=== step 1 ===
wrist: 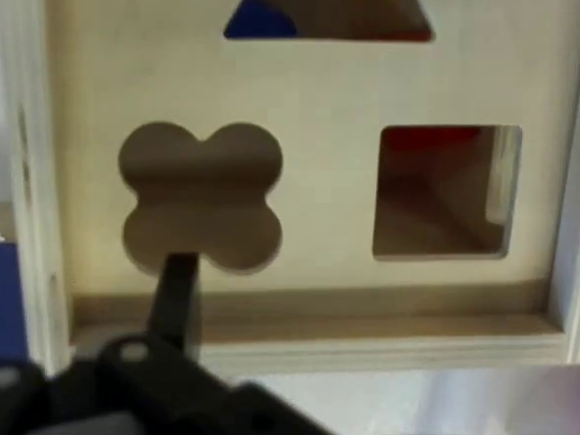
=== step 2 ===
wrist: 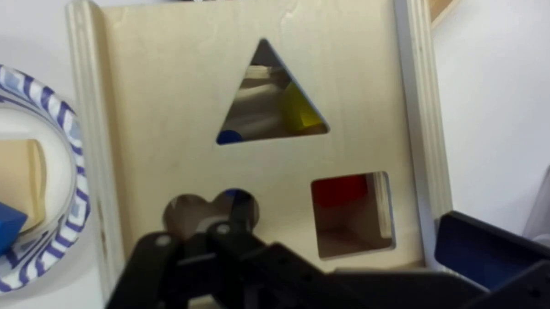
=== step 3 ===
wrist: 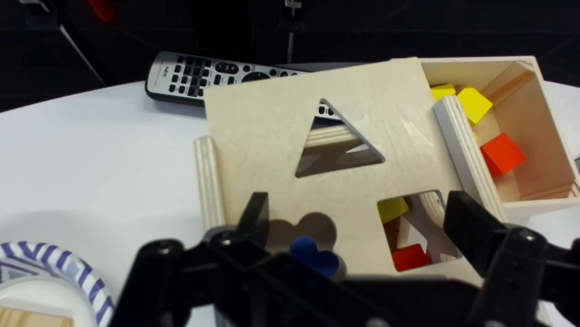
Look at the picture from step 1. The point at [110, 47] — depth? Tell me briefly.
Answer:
15.3 centimeters.
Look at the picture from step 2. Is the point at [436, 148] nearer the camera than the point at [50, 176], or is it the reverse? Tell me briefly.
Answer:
The nearer one is the point at [436, 148].
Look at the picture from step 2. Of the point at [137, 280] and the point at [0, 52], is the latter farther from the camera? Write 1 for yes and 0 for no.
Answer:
1
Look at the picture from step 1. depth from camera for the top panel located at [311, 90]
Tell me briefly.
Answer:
Its depth is about 16.6 centimeters.
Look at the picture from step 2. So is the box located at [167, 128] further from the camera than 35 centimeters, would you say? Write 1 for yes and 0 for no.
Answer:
0
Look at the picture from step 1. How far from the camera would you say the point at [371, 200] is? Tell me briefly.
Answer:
About 18.0 centimeters from the camera.
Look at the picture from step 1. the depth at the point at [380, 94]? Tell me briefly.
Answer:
Close to 17.1 centimeters.
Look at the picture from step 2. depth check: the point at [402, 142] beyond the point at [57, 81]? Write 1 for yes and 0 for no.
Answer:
0
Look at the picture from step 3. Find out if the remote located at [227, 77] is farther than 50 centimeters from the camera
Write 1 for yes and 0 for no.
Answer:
0
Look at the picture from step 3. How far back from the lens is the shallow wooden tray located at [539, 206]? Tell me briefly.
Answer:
It's about 25.9 centimeters away.
